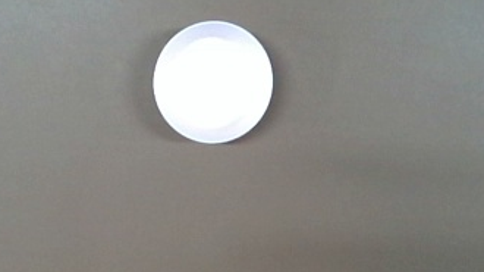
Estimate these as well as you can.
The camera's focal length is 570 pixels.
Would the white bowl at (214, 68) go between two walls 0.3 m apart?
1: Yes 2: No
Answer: 1
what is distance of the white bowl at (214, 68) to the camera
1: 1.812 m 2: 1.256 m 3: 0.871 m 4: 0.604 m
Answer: 4
